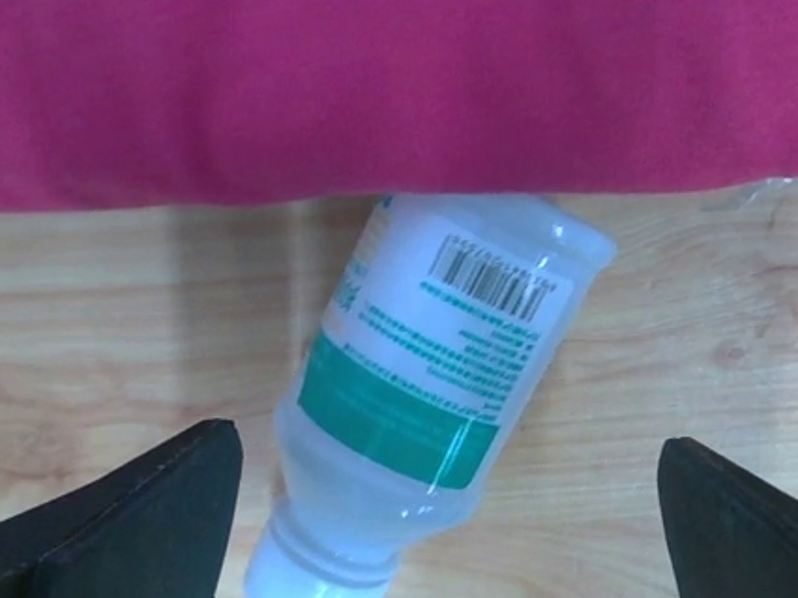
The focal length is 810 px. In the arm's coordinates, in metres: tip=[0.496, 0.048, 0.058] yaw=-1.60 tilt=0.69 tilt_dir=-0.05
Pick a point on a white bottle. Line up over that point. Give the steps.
White bottle: pixel (476, 265)
Spot straight below the gripper: (444, 440)
Offset right in the image ≈ 0.004 m
Offset up in the image ≈ 0.033 m
Image right, in the arm's axes = (cos(yaw), sin(yaw)) = (cos(-1.60), sin(-1.60)) = (-0.029, -1.000)
Image up, in the arm's axes = (-sin(yaw), cos(yaw)) = (1.000, -0.029)
Move = offset right × image right + offset up × image up = 0.004 × (-0.029, -1.000) + 0.033 × (1.000, -0.029) = (0.033, -0.005) m
Goal = tip + move = (0.496, 0.048) + (0.033, -0.005) = (0.529, 0.043) m
Length of the move = √(0.033² + (-0.005)²) = 0.033 m
Lined up to begin with (within 0.02 m)? 0.033 ≥ 0.02, so no
